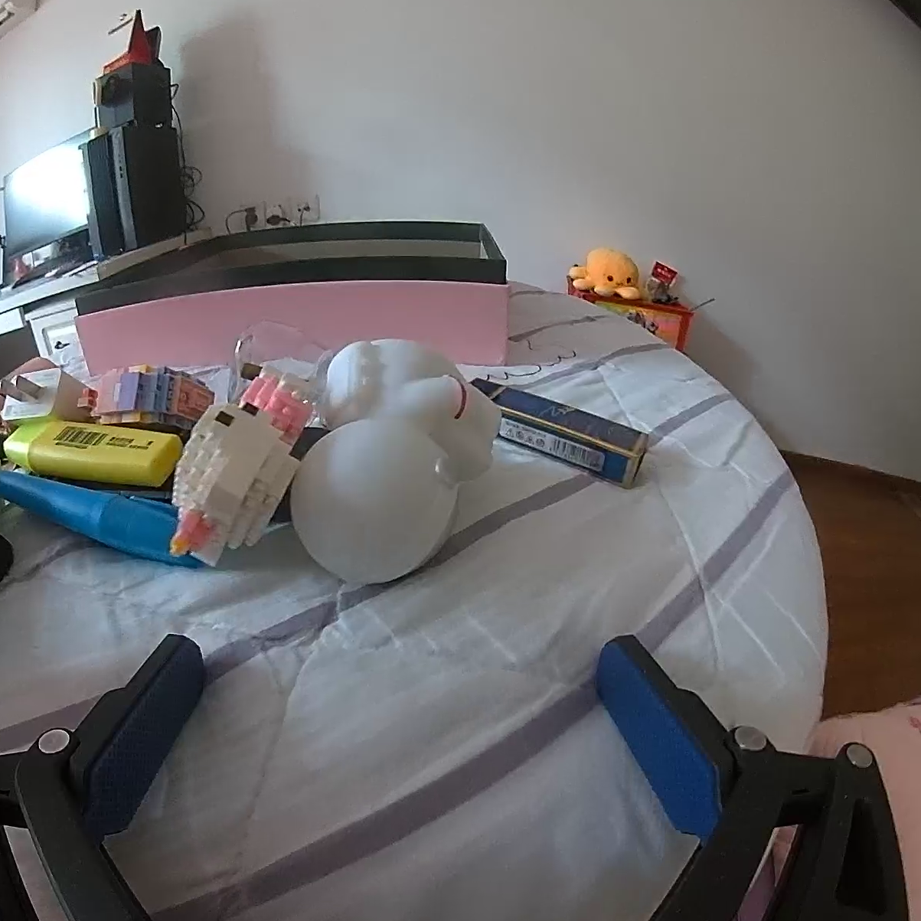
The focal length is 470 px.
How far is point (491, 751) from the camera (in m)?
0.086
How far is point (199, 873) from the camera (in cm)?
6.4
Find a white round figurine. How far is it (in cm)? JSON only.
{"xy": [374, 491], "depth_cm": 11.4}
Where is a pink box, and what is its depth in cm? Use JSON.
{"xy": [459, 319], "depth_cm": 23.2}
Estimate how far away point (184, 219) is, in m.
1.111
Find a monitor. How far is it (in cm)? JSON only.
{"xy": [60, 191], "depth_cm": 97.1}
